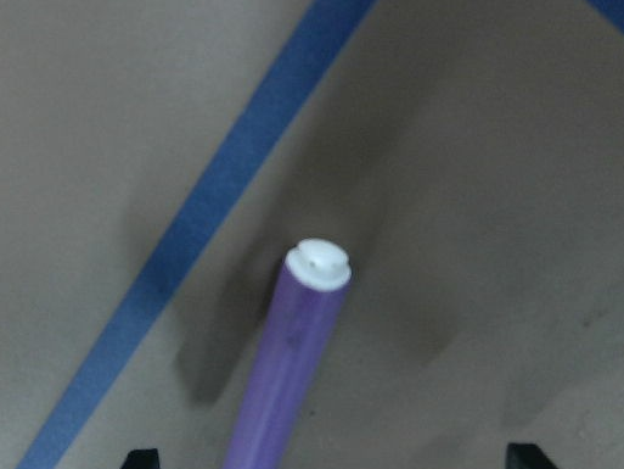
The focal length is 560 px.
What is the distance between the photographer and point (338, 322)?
0.146 meters

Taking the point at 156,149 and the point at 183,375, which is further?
the point at 183,375

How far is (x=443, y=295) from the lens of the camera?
0.466 feet

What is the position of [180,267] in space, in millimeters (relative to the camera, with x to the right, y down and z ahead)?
(-33, 8, 139)

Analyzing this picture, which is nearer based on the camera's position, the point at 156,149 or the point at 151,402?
the point at 156,149

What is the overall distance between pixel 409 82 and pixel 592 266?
0.211 feet

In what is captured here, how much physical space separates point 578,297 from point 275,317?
0.075 meters

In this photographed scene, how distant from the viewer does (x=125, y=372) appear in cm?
15.4

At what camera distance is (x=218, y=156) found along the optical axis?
0.126 metres

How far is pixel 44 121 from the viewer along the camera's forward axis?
12.2 cm

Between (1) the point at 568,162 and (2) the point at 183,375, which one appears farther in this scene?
(2) the point at 183,375

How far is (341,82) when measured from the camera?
4.66 inches

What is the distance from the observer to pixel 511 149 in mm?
125

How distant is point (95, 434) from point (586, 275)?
143mm

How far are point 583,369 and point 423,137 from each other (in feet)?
0.263

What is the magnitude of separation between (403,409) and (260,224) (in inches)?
2.74

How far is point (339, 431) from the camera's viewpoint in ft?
0.538

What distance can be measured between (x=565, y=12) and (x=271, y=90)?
0.193ft

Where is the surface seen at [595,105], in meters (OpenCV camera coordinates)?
(0.059, -0.027, 0.121)

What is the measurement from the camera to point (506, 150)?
0.410 feet

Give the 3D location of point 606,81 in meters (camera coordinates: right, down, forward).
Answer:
(0.060, -0.031, 0.118)
